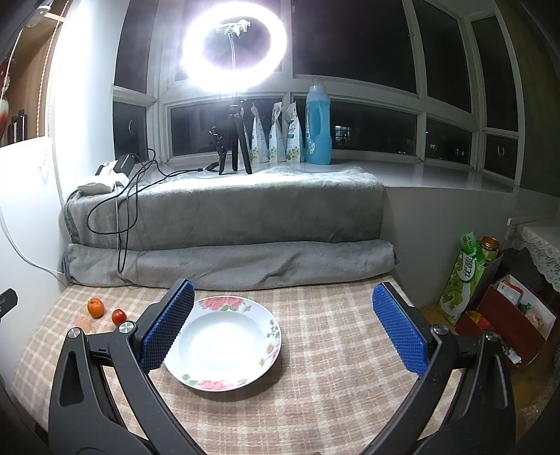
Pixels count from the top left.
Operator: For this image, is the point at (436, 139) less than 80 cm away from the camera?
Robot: Nope
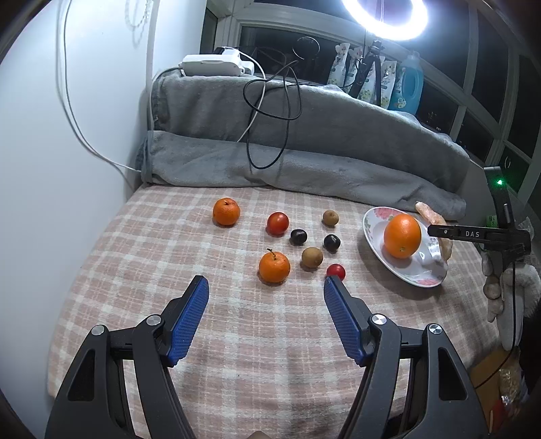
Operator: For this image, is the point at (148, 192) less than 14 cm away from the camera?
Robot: Nope
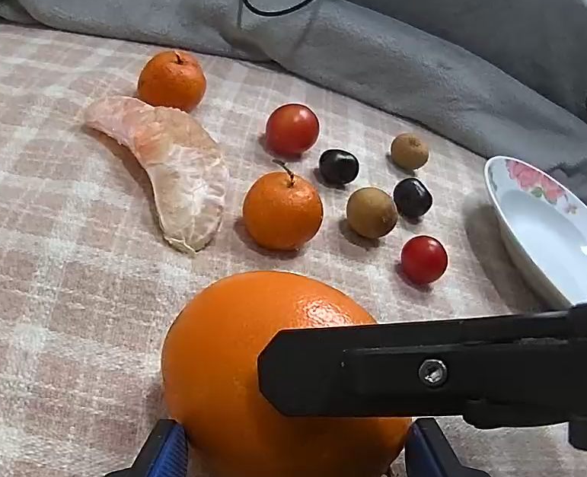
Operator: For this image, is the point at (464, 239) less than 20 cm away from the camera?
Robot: Nope
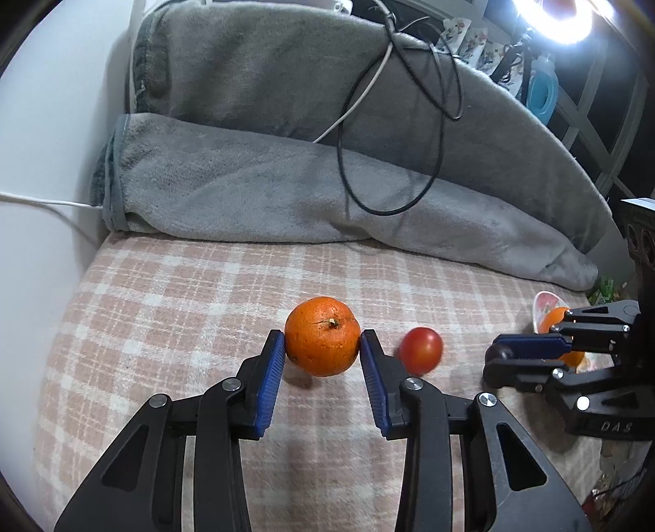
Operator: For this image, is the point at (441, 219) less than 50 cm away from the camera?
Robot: Yep
